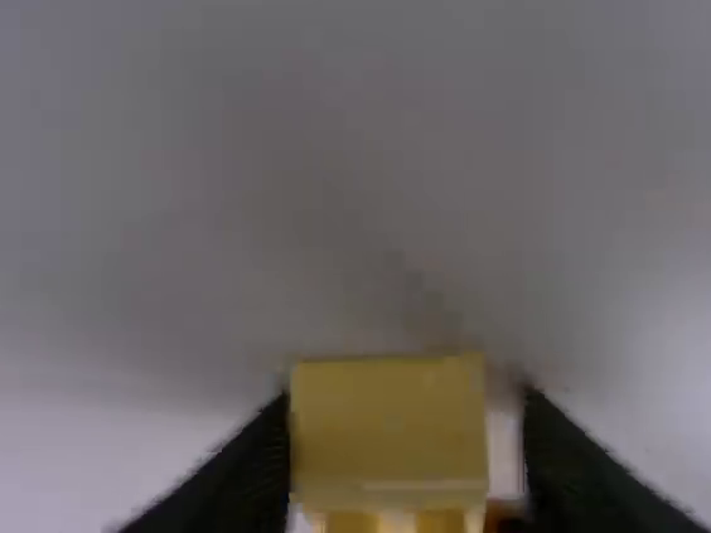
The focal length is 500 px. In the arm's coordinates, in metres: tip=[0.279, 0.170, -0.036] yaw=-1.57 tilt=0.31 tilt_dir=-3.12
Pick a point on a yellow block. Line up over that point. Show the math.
Yellow block: pixel (390, 427)
Spot straight below the gripper: (408, 417)
Offset right in the picture ≈ -0.003 m
Offset up in the picture ≈ 0.011 m (measured in the arm's xy plane; from this camera angle, the point appears below the landing spot)
Picture right, in the arm's axes = (cos(yaw), sin(yaw)) = (cos(-1.57), sin(-1.57)) = (0.001, -1.000)
Picture up, in the arm's axes = (-sin(yaw), cos(yaw)) = (1.000, 0.001)
Move = offset right · picture right + offset up · picture up = -0.003 · (0.001, -1.000) + 0.011 · (1.000, 0.001) = (0.011, 0.003) m
Goal = tip + move = (0.279, 0.170) + (0.011, 0.003) = (0.290, 0.173) m
Distance to move = √(0.011² + 0.003²) = 0.011 m
Lined up before moving (within 0.02 m)? 0.011 < 0.02, so yes
